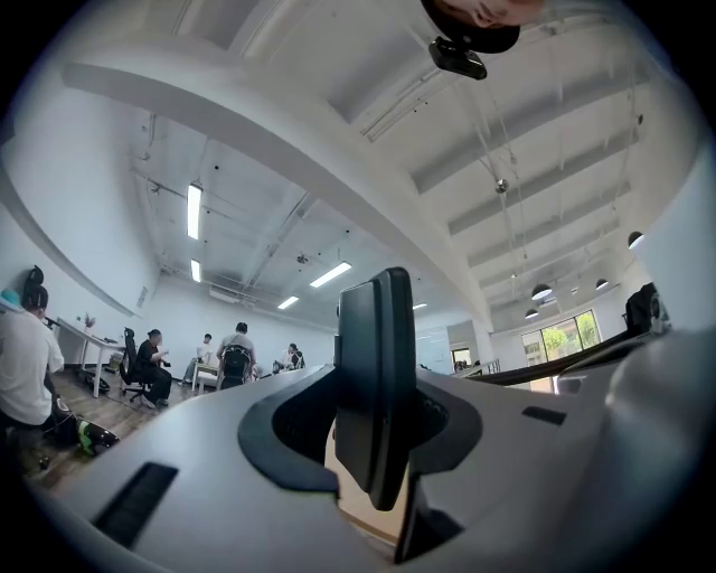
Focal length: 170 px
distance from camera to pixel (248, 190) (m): 2.32
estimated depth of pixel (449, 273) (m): 2.19
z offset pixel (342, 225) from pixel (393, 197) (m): 1.74
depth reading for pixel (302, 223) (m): 3.18
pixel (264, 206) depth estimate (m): 2.65
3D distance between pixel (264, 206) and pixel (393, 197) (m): 2.35
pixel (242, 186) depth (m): 2.22
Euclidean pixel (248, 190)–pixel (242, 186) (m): 0.13
